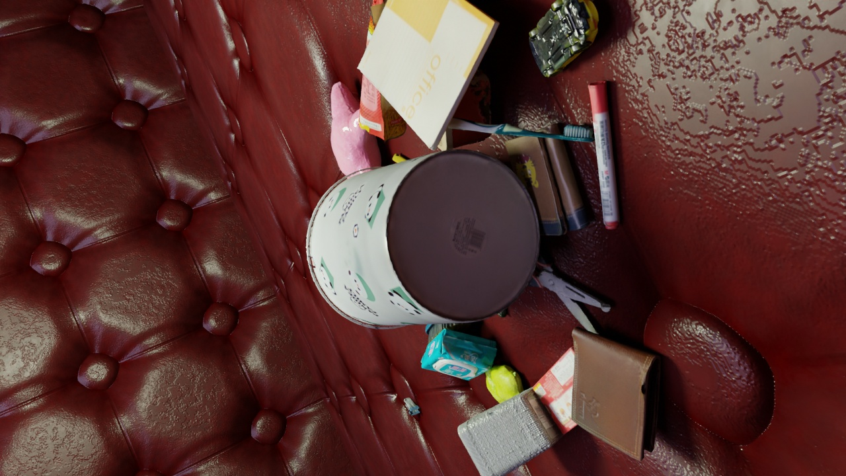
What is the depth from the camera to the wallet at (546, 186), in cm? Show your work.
Opposite edges: (532, 137), (563, 234)
Physical size across the view ≈ 11.1 cm
Size in the image = sqrt((563 - 532)^2 + (234 - 137)^2) = 102 px
Focal length ≈ 610 px
Distance = focal length * physical size / size in the image = 610 * 11.1 / 102 = 66.4 cm
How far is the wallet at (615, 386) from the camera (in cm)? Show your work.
Opposite edges: (576, 327), (640, 460)
Physical size across the view ≈ 16.3 cm
Size in the image = sqrt((640 - 576)^2 + (460 - 327)^2) = 148 px
Distance = focal length * physical size / size in the image = 610 * 16.3 / 148 = 67.2 cm
